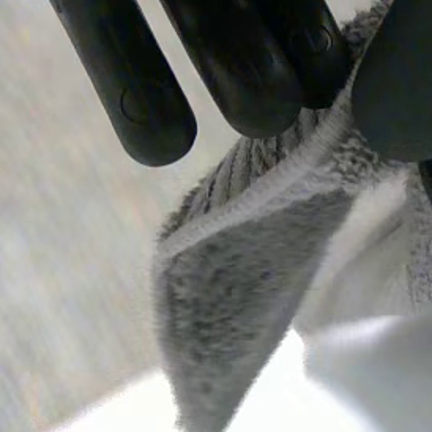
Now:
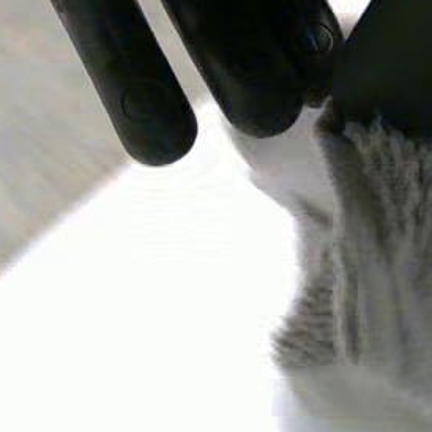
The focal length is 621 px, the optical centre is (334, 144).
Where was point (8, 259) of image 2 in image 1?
[65, 420]
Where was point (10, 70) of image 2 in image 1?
[114, 235]
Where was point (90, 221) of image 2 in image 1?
[155, 413]
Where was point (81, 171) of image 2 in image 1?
[156, 342]
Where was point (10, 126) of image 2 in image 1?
[100, 289]
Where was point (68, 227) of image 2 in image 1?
[132, 409]
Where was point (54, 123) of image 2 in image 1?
[142, 292]
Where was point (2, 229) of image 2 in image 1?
[67, 388]
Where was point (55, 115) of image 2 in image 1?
[145, 285]
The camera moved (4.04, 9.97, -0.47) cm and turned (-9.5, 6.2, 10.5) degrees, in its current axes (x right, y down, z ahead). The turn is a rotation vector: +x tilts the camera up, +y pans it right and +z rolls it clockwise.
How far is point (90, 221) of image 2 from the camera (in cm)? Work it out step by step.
Match in image 1: (155, 413)
Lens distortion: small
Without the rotation = (155, 413) rotated by (9.5, -6.2, -10.5) degrees = (135, 338)
Parallax in y = 338 − 221 = 117 px
Pixels from centre = 338 − 144 = 194 px
Depth = (focal length × move down − pixels from centre × move ahead) ÷ parallax = (621 × 9.97 − 194 × (-0.47)) ÷ 117 = (6191.37 − (-91.18)) ÷ 117 = 6282.55 ÷ 117 = 53.7 cm
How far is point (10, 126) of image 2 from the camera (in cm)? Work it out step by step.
Match in image 1: (100, 289)
Lens distortion: small
Without the rotation = (100, 289) rotated by (9.5, -6.2, -10.5) degrees = (51, 235)
Parallax in y = 235 − 126 = 109 px
Pixels from centre = 235 − 144 = 91 px
Depth = (focal length × move down − pixels from centre × move ahead) ÷ parallax = (621 × 9.97 − 91 × (-0.47)) ÷ 109 = (6191.37 − (-42.77)) ÷ 109 = 6234.14 ÷ 109 = 57.2 cm
